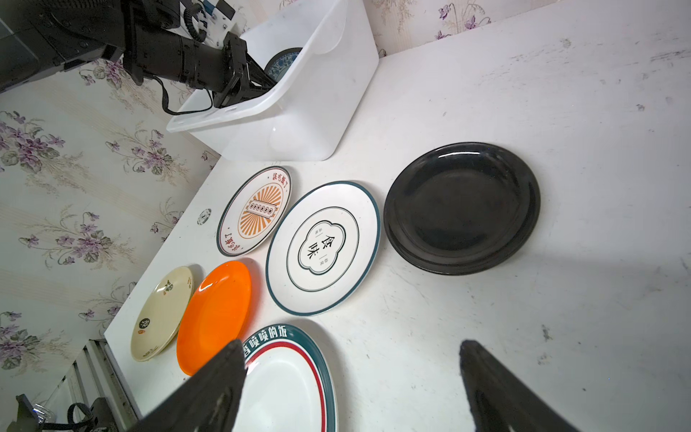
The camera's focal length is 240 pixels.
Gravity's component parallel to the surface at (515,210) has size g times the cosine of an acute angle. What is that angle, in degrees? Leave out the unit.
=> 54
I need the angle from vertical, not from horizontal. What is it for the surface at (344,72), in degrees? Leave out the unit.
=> 10
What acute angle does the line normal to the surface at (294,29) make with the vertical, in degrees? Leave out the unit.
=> 86
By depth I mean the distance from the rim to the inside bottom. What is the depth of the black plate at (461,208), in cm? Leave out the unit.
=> 1.7
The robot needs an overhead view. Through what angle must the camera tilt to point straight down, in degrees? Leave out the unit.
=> 45
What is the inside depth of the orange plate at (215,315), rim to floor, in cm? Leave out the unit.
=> 1.1
